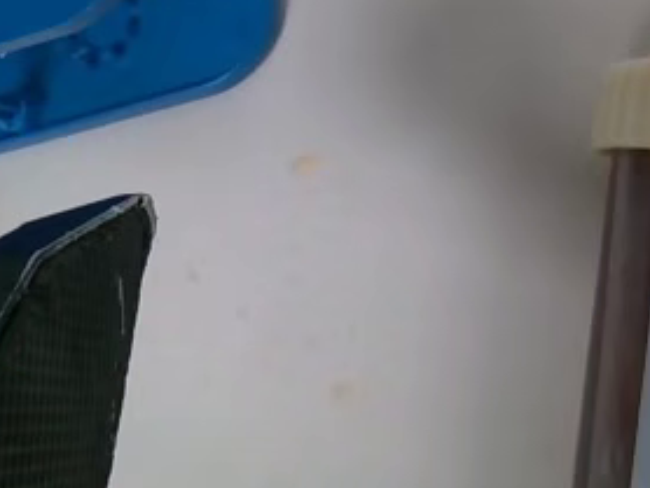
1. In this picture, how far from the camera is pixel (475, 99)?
Pixel (475, 99) sits about 15.2cm away.
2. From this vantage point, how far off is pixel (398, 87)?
Maybe 15.8cm.
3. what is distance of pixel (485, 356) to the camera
Close to 15.2cm.
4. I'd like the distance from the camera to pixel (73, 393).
Close to 8.2cm.
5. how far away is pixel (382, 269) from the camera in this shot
Looks like 15.9cm.
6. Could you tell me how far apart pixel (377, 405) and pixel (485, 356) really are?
Estimated: 2.0cm.
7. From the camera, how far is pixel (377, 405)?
15.9cm.
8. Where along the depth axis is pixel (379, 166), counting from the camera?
Looks like 15.9cm.
